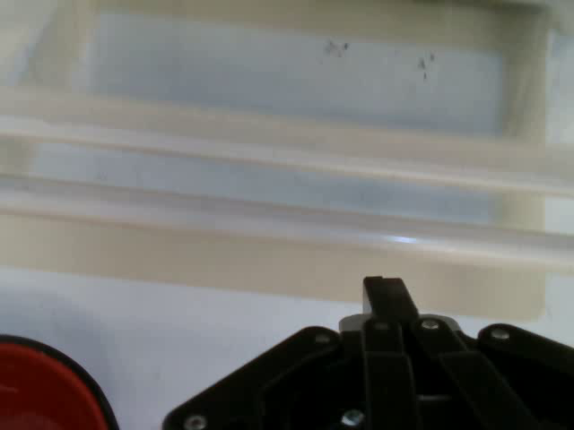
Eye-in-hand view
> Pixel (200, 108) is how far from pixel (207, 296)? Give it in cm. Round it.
around 14 cm
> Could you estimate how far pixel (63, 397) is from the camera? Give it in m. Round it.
around 0.34 m
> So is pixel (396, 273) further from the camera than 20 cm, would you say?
yes
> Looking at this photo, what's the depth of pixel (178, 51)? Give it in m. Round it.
around 0.42 m
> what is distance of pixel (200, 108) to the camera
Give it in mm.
around 411 mm
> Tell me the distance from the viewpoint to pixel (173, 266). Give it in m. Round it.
around 0.38 m
